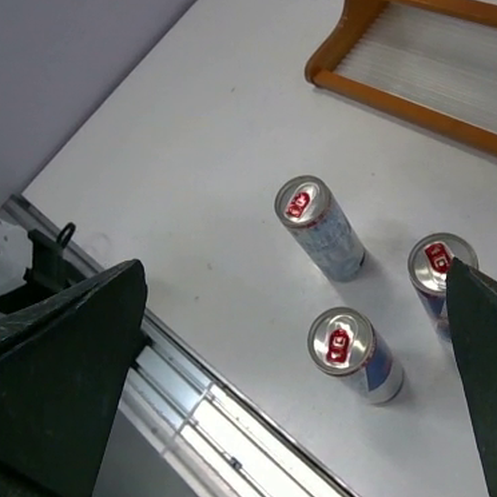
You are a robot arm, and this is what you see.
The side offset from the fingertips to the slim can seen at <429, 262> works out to 9.4 cm to the right.
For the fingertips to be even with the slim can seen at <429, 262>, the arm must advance 14.5 cm.
